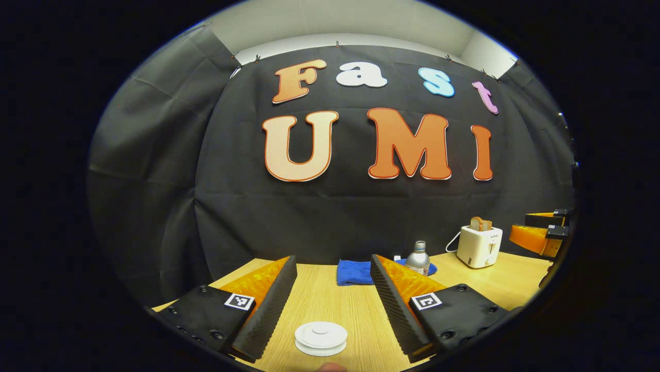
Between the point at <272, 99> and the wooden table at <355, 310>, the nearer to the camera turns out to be the wooden table at <355, 310>.
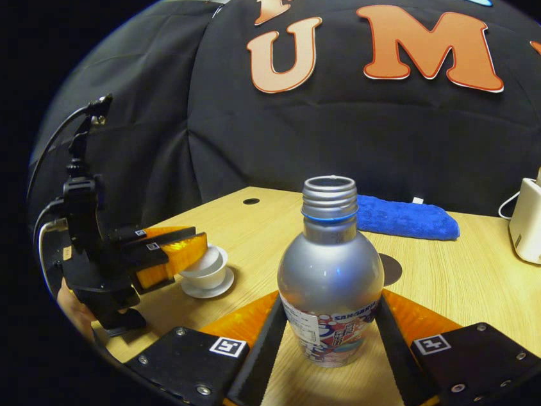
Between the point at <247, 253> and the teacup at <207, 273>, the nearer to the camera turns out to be the teacup at <207, 273>.
